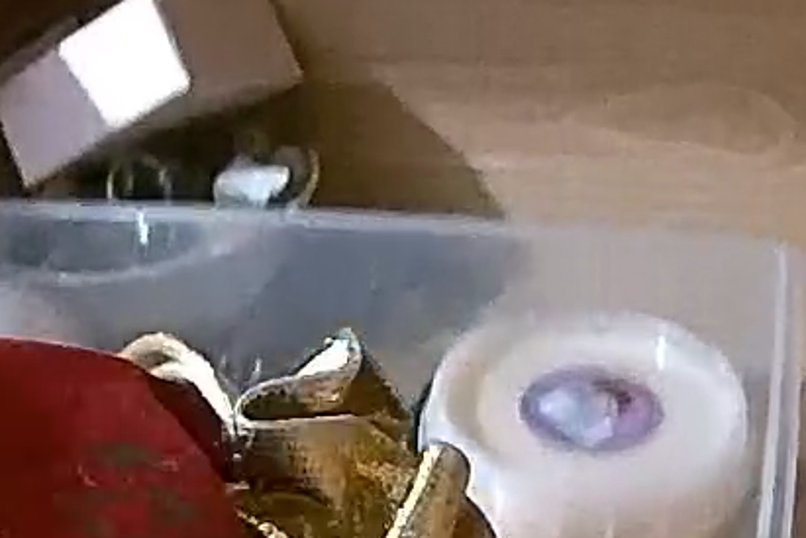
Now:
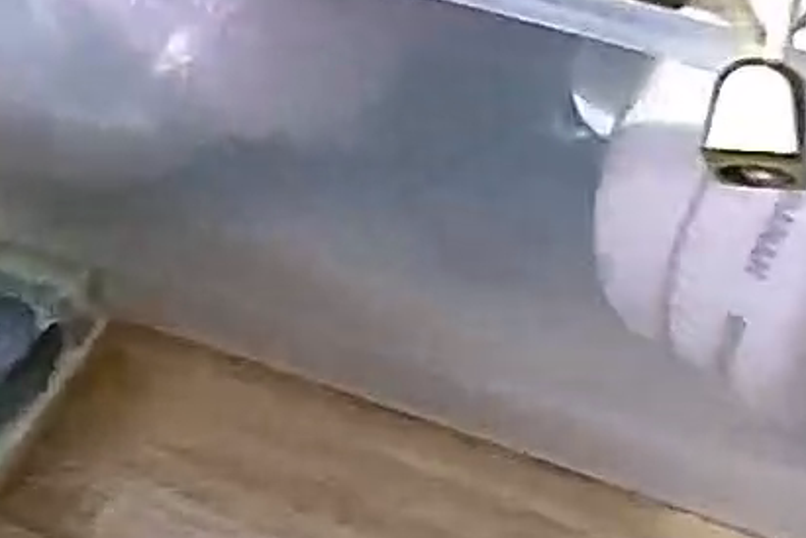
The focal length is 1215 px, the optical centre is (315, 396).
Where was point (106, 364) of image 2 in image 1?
out of view
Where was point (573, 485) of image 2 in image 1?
out of view
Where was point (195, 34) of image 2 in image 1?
out of view
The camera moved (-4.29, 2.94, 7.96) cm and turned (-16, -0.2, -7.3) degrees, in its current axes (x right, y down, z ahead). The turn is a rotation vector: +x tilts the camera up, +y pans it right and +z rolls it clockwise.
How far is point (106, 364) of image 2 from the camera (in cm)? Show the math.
Match in image 1: out of view, so can't triangulate
Estimated depth ≈ 18.1 cm
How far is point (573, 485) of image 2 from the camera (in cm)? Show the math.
Match in image 1: out of view, so can't triangulate
Estimated depth ≈ 16.3 cm
